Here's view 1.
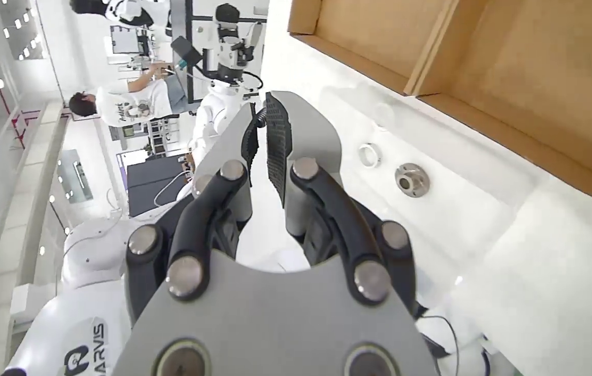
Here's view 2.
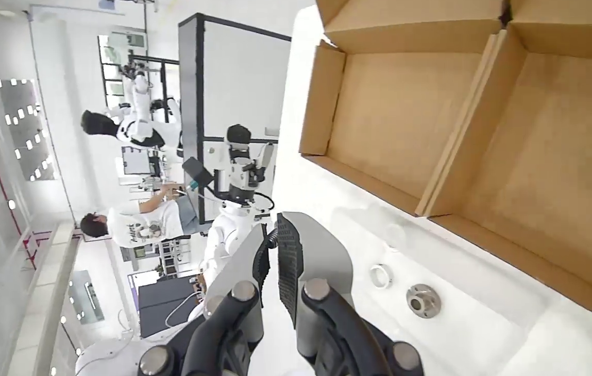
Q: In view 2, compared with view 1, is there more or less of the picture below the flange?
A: less
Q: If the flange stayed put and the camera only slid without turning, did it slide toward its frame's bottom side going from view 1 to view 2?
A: no
